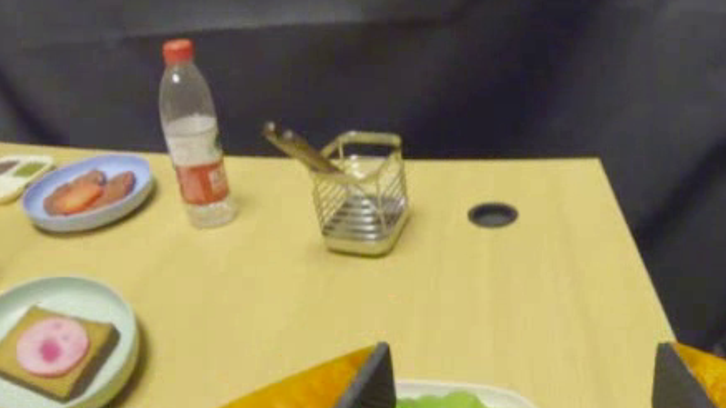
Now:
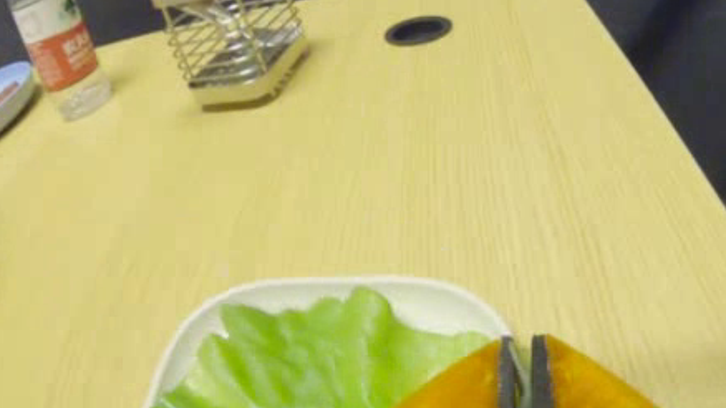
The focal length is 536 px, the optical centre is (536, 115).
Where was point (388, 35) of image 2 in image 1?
[471, 214]
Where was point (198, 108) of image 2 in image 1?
[323, 248]
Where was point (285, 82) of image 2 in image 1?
[396, 242]
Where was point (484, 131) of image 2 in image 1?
[543, 306]
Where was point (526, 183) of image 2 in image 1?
[569, 344]
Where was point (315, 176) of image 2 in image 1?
[428, 323]
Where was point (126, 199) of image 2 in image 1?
[270, 315]
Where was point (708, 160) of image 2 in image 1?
[703, 312]
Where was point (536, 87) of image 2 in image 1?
[578, 275]
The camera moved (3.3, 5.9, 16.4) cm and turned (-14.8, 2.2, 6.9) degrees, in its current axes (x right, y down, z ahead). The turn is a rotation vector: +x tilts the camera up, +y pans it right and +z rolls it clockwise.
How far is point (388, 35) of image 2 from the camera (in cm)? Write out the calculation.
Same point in image 1: (471, 214)
Lens distortion: too large to triangulate
Estimated depth: about 43.1 cm
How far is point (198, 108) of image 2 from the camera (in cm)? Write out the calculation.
Same point in image 1: (323, 248)
Lens distortion: too large to triangulate
Estimated depth: about 35.6 cm
